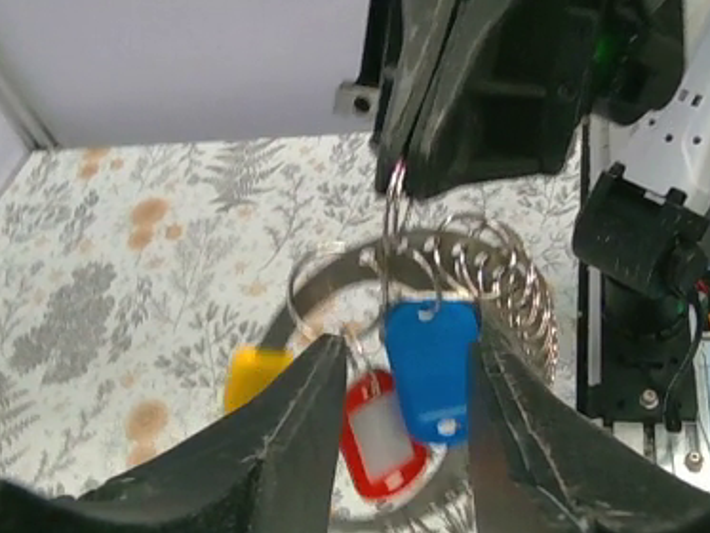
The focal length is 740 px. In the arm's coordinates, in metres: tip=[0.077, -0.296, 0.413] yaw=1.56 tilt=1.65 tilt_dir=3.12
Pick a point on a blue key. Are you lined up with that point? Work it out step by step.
Blue key: at (431, 366)
Going straight down, the gripper lands at: (424, 432)
Offset right in the picture ≈ 0.003 m
Offset up in the picture ≈ 0.012 m
Picture right, in the arm's axes = (cos(yaw), sin(yaw)) = (cos(1.56), sin(1.56)) = (0.011, 1.000)
Picture up, in the arm's axes = (-sin(yaw), cos(yaw)) = (-1.000, 0.011)
Move = offset right × picture right + offset up × picture up = 0.003 × (0.011, 1.000) + 0.012 × (-1.000, 0.011) = (-0.012, 0.003) m
Goal = tip + move = (0.077, -0.296) + (-0.012, 0.003) = (0.065, -0.293) m
Length of the move = √((-0.012)² + 0.003²) = 0.012 m
Lined up (within 0.02 m)? 0.012 < 0.02, so yes
